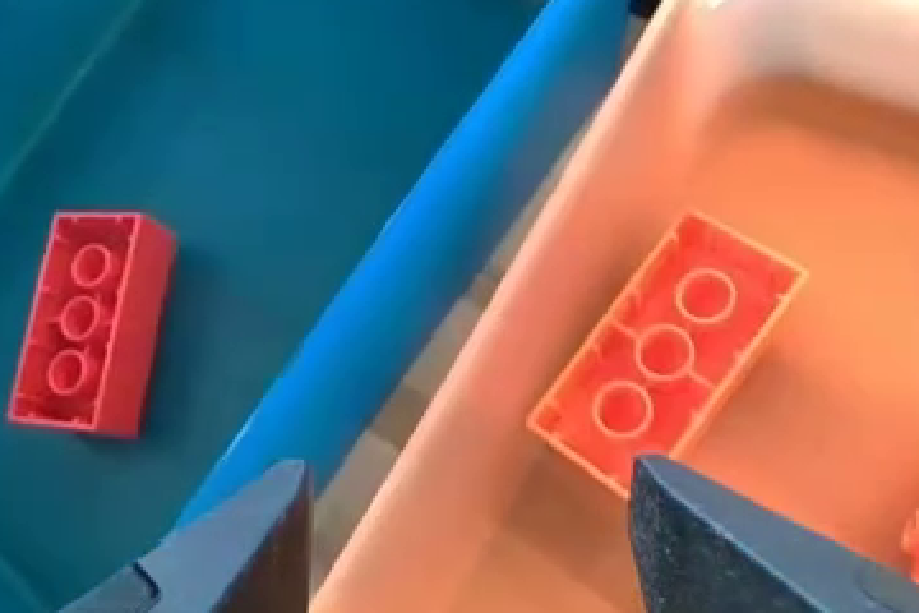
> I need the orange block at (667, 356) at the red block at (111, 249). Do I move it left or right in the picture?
left
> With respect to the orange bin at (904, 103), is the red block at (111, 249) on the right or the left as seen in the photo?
left
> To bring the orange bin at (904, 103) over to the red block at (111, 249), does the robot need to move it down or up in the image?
down
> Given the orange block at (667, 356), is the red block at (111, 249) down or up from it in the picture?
up
